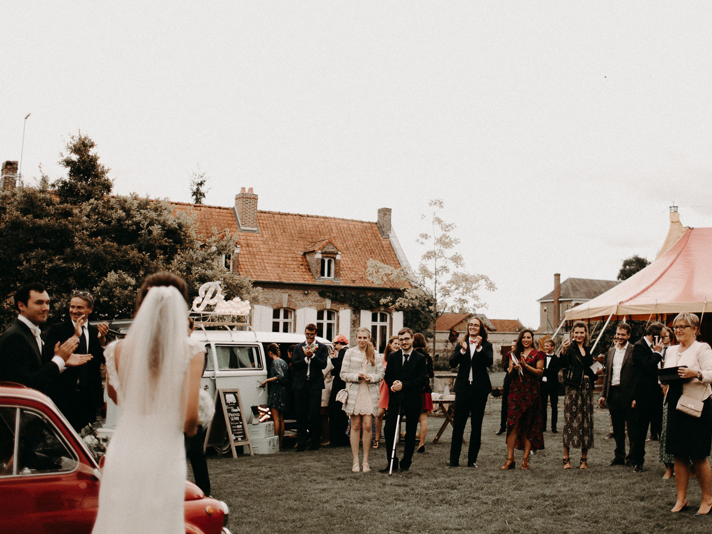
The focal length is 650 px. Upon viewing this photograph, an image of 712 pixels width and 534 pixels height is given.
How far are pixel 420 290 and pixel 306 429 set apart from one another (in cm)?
1769

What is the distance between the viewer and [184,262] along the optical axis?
2098 cm

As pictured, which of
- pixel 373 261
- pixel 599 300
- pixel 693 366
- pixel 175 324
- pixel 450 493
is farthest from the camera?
pixel 373 261

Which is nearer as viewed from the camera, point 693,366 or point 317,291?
point 693,366

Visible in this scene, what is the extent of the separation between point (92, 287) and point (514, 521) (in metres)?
15.4

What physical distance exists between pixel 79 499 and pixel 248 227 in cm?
3043

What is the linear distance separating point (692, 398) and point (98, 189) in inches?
731

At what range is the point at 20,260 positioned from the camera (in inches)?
743

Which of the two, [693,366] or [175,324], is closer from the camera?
[175,324]

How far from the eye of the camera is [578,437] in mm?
9249

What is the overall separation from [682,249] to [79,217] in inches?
695

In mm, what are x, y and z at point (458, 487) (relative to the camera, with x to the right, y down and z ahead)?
(1277, 2759, 8104)

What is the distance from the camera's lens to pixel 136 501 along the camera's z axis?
300 centimetres

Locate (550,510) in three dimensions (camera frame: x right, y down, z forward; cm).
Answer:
(208, 260, 690)

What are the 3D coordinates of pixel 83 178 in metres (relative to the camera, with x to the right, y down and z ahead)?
(-8.69, -2.83, 20.75)

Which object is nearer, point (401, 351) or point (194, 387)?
point (194, 387)

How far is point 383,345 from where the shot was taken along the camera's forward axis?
34.0 m

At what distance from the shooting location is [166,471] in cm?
307

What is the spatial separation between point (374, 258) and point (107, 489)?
104ft

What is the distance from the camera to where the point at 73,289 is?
729 inches

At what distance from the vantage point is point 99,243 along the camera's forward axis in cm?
1903

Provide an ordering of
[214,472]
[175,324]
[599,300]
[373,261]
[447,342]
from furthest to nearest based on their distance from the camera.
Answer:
[447,342]
[373,261]
[599,300]
[214,472]
[175,324]

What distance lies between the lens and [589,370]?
9.32m
